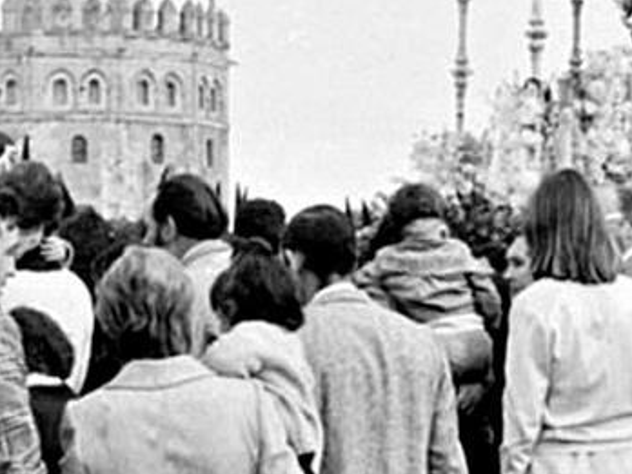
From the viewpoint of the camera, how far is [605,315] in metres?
9.32

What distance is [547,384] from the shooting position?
30.7ft

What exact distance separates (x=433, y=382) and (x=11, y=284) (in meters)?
1.42

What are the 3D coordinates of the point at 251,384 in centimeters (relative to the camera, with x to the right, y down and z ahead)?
(-18, 41, 791)

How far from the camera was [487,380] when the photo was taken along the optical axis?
1050 cm

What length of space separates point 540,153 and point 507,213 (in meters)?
3.66

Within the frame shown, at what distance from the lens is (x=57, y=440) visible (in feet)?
25.4

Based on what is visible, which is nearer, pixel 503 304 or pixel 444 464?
pixel 444 464

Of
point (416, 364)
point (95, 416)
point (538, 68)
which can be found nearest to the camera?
point (95, 416)

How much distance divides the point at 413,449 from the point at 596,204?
3.36 ft

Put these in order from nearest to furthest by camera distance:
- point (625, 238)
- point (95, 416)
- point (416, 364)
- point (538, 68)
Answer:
point (95, 416)
point (416, 364)
point (625, 238)
point (538, 68)

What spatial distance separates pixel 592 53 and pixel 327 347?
1859 cm

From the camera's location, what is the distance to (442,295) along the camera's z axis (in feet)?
33.4

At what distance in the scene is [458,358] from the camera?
33.8ft

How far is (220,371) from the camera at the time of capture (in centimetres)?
828

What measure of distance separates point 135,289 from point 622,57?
62.3 feet

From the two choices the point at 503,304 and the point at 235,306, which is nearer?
the point at 235,306

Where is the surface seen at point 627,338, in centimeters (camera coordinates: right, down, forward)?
(103, 34, 935)

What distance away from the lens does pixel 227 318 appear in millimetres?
8609

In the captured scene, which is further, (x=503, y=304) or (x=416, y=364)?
(x=503, y=304)

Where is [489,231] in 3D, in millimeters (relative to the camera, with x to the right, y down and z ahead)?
(1244, -39, 20370)

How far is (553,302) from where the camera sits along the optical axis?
9.30 m

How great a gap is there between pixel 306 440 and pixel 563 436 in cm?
111
